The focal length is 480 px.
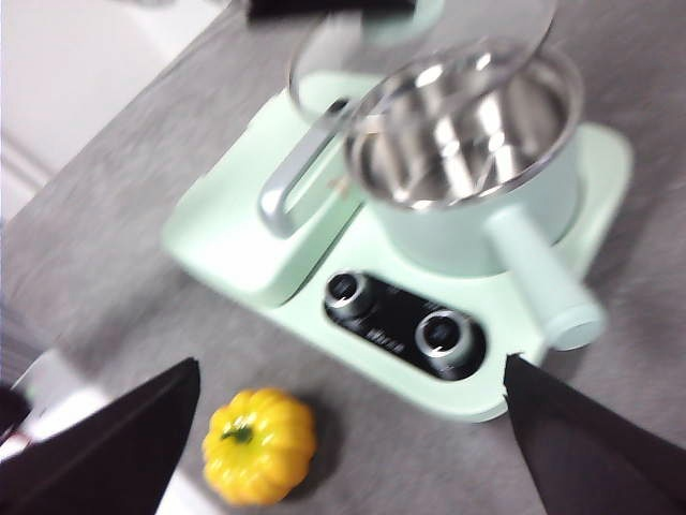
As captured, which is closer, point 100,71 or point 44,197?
point 44,197

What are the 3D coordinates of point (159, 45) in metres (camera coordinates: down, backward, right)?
(-0.608, -1.404, -0.556)

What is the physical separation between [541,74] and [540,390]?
264 millimetres

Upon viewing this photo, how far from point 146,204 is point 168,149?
10.7 centimetres

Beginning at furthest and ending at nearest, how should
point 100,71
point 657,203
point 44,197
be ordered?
point 100,71
point 44,197
point 657,203

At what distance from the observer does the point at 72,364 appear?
537mm

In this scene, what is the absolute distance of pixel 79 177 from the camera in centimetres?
78.0

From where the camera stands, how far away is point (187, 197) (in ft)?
1.57

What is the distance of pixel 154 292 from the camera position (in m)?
0.55

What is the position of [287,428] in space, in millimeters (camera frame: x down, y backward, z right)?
(122, -343, -45)

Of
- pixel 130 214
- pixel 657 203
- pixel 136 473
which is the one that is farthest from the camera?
pixel 130 214

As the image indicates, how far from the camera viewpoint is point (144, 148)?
2.472 ft

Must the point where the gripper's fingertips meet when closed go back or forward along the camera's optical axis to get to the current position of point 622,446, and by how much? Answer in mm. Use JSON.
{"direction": "back", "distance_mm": 45}

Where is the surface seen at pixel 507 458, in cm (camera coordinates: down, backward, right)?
(13.4, -32.0, 10.3)

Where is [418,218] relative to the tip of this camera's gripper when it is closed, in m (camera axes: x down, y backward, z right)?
(-0.053, -0.177, 0.041)

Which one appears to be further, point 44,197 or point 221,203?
point 44,197

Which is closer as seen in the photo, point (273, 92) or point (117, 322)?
point (117, 322)

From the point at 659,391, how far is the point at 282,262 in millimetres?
274

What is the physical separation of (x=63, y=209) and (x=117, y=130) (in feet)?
0.56

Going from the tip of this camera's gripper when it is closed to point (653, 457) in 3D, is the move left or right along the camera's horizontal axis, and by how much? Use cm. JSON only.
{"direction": "right", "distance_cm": 4.6}

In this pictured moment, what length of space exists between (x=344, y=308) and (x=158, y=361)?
0.24 meters

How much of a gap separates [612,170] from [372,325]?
0.21m

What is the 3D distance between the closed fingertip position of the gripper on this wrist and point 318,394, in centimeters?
29.2

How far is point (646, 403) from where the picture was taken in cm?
30.8

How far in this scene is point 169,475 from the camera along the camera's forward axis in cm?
10.7

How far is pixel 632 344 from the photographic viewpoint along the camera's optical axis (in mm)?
331

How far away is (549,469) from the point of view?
0.10m
